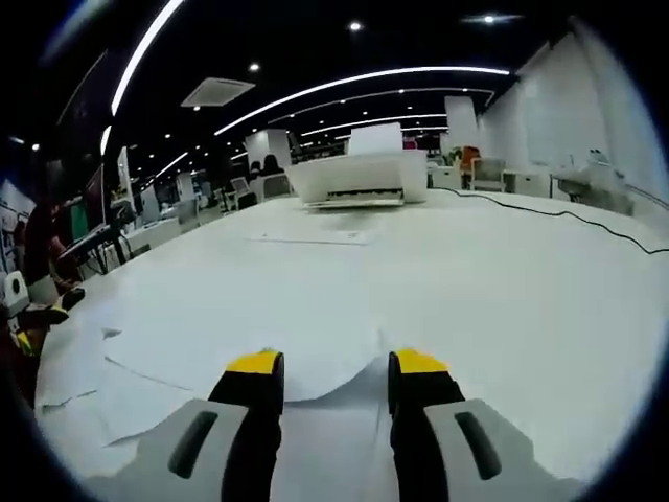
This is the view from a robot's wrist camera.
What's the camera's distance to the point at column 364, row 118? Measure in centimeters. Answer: about 508.6 cm
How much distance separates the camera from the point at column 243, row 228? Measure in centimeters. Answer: about 57.0 cm
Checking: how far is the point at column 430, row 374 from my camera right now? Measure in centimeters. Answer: about 7.3 cm
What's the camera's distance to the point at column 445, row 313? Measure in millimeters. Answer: about 157 mm
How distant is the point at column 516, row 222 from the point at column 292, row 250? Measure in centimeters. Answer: about 43.9 cm
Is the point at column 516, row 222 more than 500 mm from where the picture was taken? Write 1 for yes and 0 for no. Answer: 0
